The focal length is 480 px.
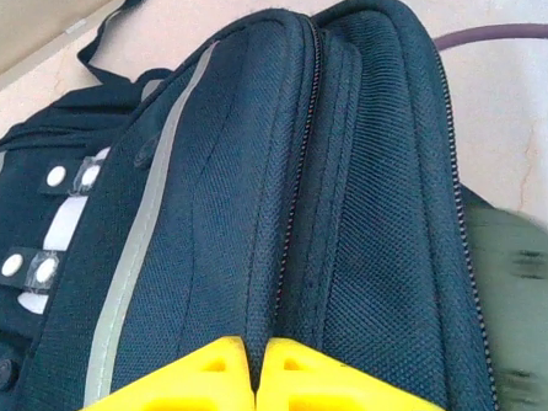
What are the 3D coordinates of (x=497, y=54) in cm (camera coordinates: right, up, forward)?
(20.2, 13.7, 44.1)

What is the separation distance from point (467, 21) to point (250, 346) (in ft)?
1.510

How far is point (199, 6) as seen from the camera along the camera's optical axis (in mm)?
487

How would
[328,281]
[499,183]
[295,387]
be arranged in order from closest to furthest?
[295,387] → [328,281] → [499,183]

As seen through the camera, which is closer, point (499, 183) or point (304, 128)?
point (304, 128)

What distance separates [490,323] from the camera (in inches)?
4.69

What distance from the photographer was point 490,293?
120 mm

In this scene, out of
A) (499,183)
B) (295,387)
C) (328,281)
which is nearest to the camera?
(295,387)

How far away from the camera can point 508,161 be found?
40.0 cm

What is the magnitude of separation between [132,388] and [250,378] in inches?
0.70

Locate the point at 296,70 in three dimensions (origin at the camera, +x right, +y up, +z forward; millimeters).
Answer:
(5, 32, 115)

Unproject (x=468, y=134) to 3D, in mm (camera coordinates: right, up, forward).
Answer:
(163, 60, 411)

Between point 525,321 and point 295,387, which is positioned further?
point 525,321

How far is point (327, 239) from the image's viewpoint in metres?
0.110

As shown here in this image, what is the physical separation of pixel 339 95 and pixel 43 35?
0.472 m

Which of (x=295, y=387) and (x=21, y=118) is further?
(x=21, y=118)

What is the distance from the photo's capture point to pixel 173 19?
1.584 feet

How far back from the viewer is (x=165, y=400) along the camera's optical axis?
71 millimetres

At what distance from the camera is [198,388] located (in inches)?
2.85

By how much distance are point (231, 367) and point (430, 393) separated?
0.038 meters

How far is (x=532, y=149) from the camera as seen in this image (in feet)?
1.321
